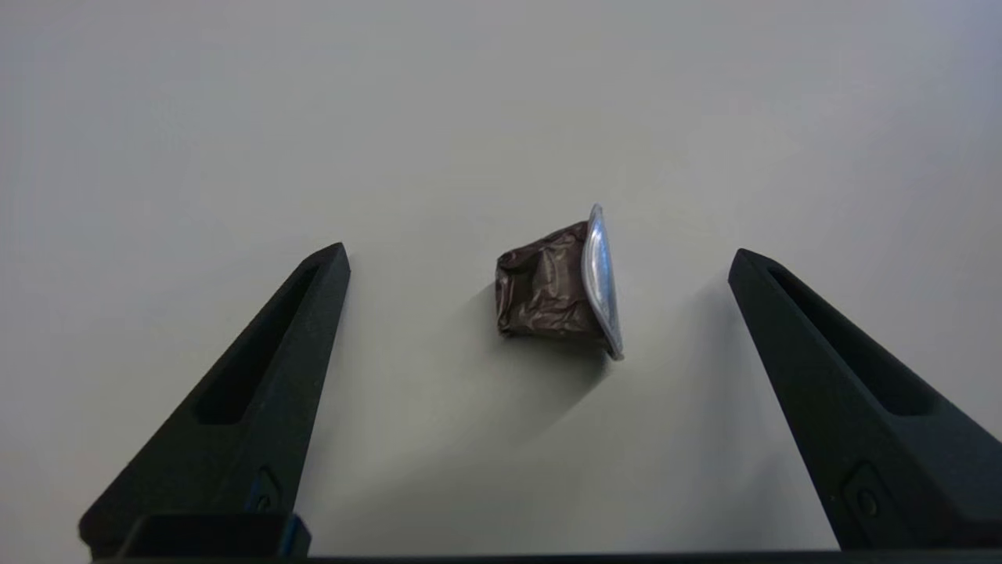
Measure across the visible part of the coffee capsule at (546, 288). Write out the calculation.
Physical size: about 2.7 cm
Edges: (496, 295), (614, 281)
Size in pixels = sqrt((614 - 496)^2 + (295 - 281)^2) = 119 px
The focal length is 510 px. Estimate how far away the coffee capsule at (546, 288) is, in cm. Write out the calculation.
Depth = focal length * physical size / size in pixels = 510 * 2.7 / 119 = 11.6 cm
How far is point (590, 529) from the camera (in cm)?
11.2
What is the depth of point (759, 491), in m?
0.118
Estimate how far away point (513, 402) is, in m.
0.120
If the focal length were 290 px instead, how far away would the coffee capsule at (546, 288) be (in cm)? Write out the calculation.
Depth = focal length * physical size / size in pixels = 290 * 2.7 / 119 = 6.6 cm
